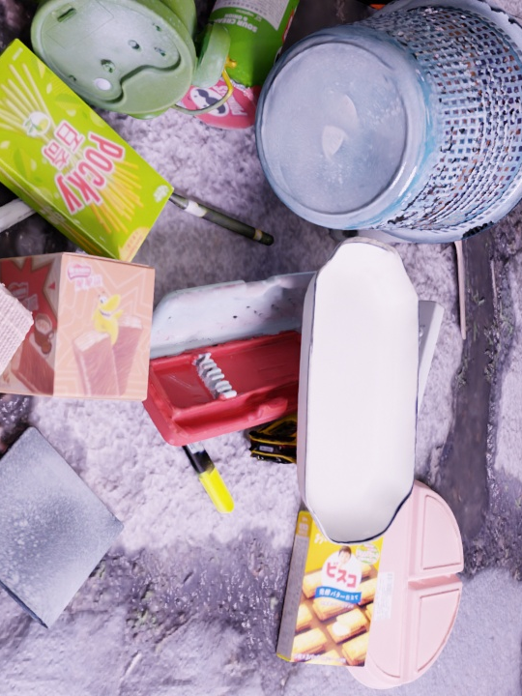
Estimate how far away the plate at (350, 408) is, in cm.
77.8
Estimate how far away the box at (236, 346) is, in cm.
74.4
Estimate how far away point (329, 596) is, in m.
0.843
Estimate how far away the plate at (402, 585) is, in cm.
97.4
